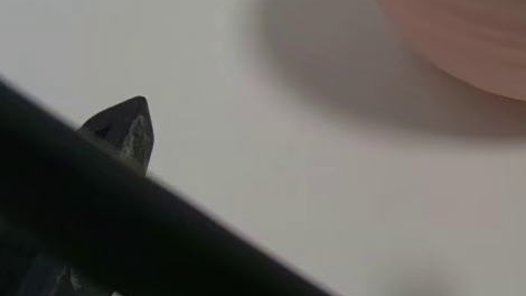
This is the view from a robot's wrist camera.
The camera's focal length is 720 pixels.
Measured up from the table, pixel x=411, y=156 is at 0.000 m.
